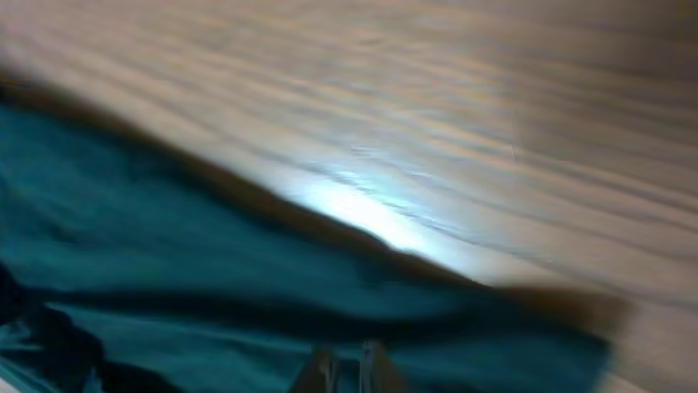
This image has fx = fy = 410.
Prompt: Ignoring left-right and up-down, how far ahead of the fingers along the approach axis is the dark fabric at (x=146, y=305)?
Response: 127 mm

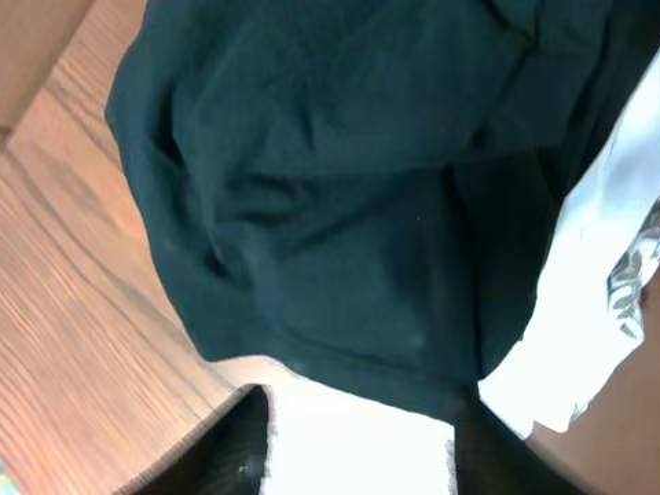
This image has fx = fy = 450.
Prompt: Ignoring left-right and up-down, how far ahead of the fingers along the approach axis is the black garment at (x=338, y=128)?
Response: 60 mm

